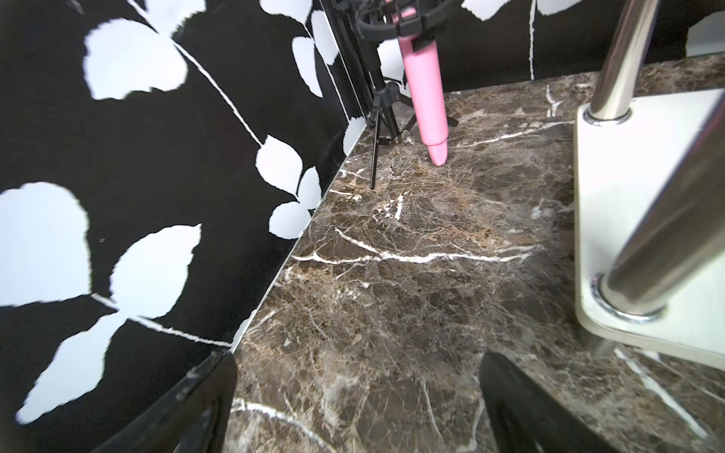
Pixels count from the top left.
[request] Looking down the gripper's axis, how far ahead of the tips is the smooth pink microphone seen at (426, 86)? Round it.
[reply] Approx. 23 cm.
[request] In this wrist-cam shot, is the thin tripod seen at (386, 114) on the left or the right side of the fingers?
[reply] Right.
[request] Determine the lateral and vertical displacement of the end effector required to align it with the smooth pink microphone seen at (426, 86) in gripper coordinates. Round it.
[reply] 7 cm right, 8 cm up.
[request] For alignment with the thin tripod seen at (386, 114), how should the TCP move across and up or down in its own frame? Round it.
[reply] 5 cm right, 5 cm up.
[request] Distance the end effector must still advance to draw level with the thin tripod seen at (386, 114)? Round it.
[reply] Approx. 34 cm.
